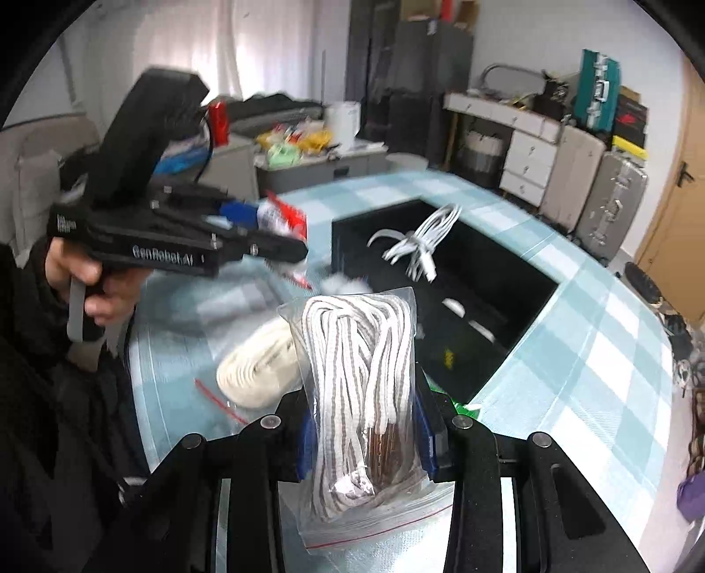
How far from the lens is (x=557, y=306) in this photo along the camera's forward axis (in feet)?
0.931

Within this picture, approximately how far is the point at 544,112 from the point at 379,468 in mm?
2102

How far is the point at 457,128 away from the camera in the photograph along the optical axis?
1852 mm

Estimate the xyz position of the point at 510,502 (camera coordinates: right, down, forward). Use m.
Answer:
(0.101, 0.138, 0.131)

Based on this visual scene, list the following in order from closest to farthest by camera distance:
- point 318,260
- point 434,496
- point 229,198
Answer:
point 434,496, point 229,198, point 318,260

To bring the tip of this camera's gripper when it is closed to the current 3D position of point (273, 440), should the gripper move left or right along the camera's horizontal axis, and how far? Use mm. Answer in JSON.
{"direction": "left", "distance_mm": 28}

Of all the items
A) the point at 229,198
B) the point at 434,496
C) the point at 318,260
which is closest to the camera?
the point at 434,496

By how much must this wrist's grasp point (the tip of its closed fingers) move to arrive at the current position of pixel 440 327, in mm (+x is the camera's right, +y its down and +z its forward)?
(48, -22, 46)

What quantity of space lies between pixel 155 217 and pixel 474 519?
184mm

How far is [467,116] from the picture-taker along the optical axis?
1.781 m

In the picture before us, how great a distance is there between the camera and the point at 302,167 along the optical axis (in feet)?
2.891

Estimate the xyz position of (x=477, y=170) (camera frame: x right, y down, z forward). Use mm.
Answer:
(856, -1040, 1772)

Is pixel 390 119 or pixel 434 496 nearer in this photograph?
pixel 434 496

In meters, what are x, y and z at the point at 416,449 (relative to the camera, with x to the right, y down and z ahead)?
(0.019, 0.054, 0.090)

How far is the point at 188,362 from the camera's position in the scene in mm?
195

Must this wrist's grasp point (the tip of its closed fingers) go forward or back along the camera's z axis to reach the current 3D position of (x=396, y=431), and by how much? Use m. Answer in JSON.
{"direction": "back", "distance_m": 0.037}

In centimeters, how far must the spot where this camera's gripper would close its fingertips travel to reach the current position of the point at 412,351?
3.2

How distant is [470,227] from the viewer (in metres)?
0.247

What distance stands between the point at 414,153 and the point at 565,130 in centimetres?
136.5

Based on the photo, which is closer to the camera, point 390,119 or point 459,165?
point 459,165

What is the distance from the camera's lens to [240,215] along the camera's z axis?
0.191 meters

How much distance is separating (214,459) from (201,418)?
135 millimetres

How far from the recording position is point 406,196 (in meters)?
0.463

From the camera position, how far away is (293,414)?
0.083 metres

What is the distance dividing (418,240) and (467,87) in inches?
101.86

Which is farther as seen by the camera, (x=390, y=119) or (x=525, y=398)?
(x=390, y=119)

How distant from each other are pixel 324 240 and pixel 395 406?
27.4 cm
